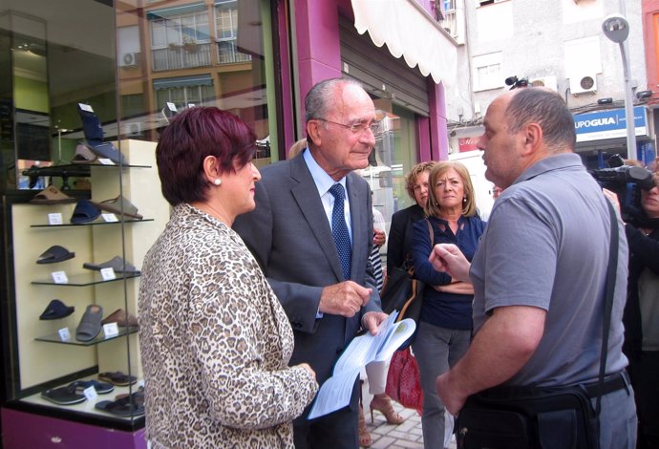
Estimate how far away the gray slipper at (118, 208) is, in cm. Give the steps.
Edges: (93, 201), (142, 218)
True span across the view ≈ 33.7 cm
Span in the image = √((142 − 93)² + (218 − 201)²) = 52 px
Focal length ≈ 530 px
Depth = focal length × true span ÷ span in the image = 530 × 33.7 ÷ 52 = 343.5 cm
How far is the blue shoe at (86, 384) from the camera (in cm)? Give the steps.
Edges: (71, 383), (113, 388)
True span across the view ≈ 27.6 cm
Span in the image = √((113 − 71)² + (388 − 383)²) = 42 px
Depth = focal length × true span ÷ span in the image = 530 × 27.6 ÷ 42 = 348.3 cm
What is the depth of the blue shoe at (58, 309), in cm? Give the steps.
Edges: (41, 313), (74, 311)
True span across the view ≈ 22.5 cm
Span in the image = √((74 − 41)² + (313 − 311)²) = 33 px
Depth = focal length × true span ÷ span in the image = 530 × 22.5 ÷ 33 = 361.4 cm
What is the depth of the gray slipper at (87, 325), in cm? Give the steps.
Edges: (99, 305), (81, 341)
True span across the view ≈ 26.6 cm
Span in the image = √((99 − 81)² + (341 − 305)²) = 40 px
Depth = focal length × true span ÷ span in the image = 530 × 26.6 ÷ 40 = 352.4 cm
